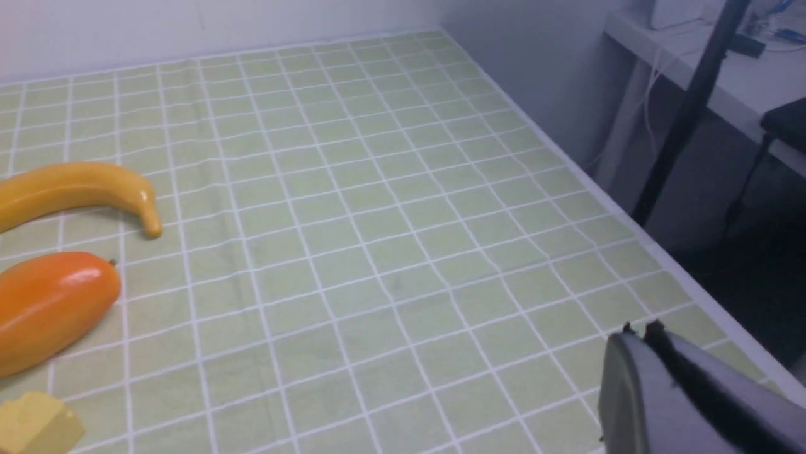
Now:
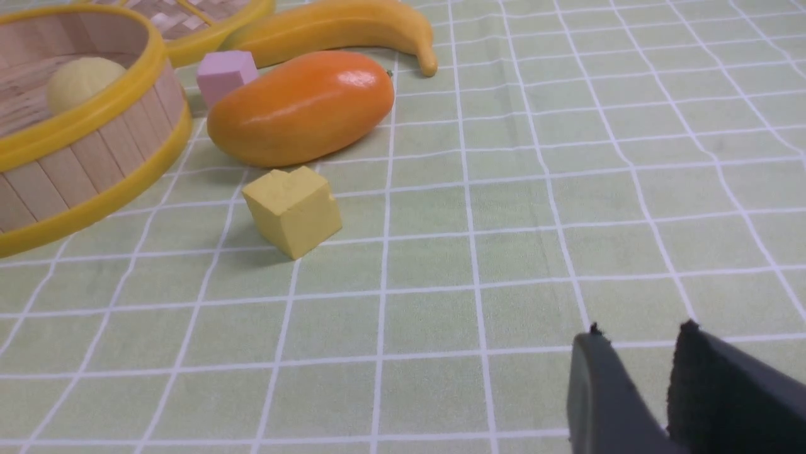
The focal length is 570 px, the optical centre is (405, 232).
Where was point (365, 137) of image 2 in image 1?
[98, 322]
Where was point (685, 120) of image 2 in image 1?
[372, 261]
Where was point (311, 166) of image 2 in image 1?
[44, 367]
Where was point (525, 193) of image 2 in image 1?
[252, 358]
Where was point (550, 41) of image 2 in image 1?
[265, 186]
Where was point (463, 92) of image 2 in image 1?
[191, 253]
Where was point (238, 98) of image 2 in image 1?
out of view
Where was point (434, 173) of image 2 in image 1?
[170, 351]
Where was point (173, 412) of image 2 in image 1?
out of view
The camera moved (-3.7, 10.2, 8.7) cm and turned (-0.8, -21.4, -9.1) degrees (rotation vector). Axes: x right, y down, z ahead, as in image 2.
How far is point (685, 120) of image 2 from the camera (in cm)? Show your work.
Match in image 1: (372, 261)
Lens distortion: small
Corrected for the turn = (372, 261) rotated by (0.8, 21.4, 9.1) degrees = (586, 266)
Shift in y = 266 - 120 = 146 px
Pixels from centre = 266 - 232 = 34 px
Depth = (focal length × move down - pixels from centre × move ahead) / shift = (570 × 10.2 - 34 × 8.7) / 146 = (5814 - 295.8) / 146 = 5518.2 / 146 = 37.8 cm
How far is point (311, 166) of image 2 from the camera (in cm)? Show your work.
Match in image 1: (44, 367)
Lens distortion: small
Corrected for the turn = (44, 367) rotated by (0.8, 21.4, 9.1) degrees = (282, 305)
Shift in y = 305 - 166 = 139 px
Pixels from centre = 305 - 232 = 73 px
Depth = (focal length × move down - pixels from centre × move ahead) / shift = (570 × 10.2 - 73 × 8.7) / 139 = (5814 - 635.1) / 139 = 5178.9 / 139 = 37.3 cm
